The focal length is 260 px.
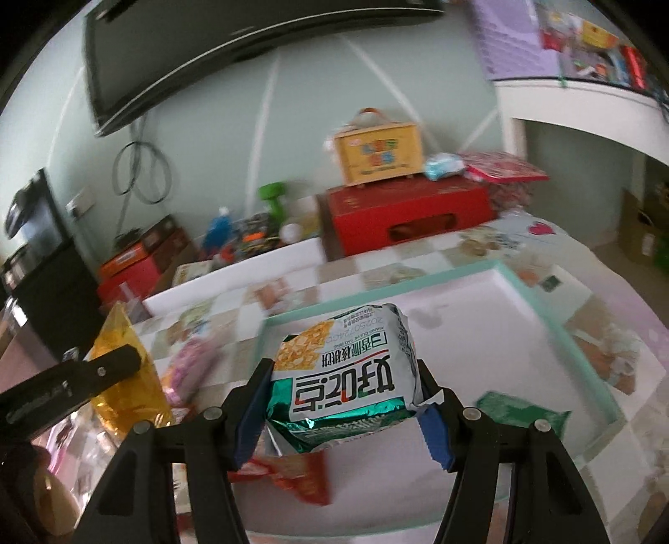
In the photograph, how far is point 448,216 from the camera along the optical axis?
46.5 centimetres

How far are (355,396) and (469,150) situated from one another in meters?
0.81

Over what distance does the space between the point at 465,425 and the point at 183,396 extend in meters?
0.29

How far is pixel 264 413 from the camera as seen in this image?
0.09m

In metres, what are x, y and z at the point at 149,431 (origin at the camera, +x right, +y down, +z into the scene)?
(-0.060, 0.043, 0.057)

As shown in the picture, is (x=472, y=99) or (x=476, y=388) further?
(x=472, y=99)

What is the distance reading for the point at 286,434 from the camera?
86 millimetres

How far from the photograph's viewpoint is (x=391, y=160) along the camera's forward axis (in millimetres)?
544

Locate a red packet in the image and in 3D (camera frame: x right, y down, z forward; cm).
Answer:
[301, 477], at (-2.6, 12.6, 14.5)

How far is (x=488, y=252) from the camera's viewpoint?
1.062 ft

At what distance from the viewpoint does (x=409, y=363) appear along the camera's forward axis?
0.288 ft

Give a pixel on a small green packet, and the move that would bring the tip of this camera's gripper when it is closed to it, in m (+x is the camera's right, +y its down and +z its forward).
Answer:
[519, 412], offset (0.125, 0.045, 0.004)

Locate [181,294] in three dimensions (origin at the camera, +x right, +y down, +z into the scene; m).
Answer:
(-0.312, -0.002, 0.445)

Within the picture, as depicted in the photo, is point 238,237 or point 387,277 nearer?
point 387,277

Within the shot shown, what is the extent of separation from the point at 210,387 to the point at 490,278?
365 millimetres

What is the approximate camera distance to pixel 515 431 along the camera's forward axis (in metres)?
0.06

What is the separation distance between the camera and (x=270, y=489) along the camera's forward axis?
16.2 cm

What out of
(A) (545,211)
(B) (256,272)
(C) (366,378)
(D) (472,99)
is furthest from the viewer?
(A) (545,211)

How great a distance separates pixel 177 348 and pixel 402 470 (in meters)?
0.35
